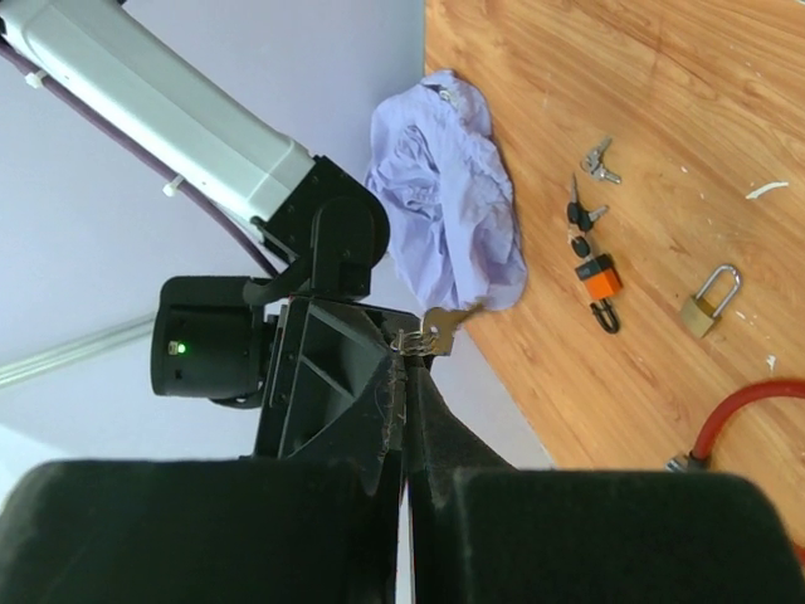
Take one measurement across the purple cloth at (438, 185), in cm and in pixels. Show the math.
Physical size ≈ 33.9 cm
Endpoints: (410, 88), (474, 304)
Apparent size = √((474 − 410)² + (304 − 88)²) = 225 px
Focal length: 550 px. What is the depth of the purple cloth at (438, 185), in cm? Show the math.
Depth = focal length × physical size ÷ apparent size = 550 × 33.9 ÷ 225 = 82.9 cm
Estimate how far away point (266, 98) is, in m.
0.840
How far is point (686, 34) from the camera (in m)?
0.394
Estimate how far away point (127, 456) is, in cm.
89.8
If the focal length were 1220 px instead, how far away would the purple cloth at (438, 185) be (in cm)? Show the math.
Depth = focal length × physical size ÷ apparent size = 1220 × 33.9 ÷ 225 = 183.8 cm
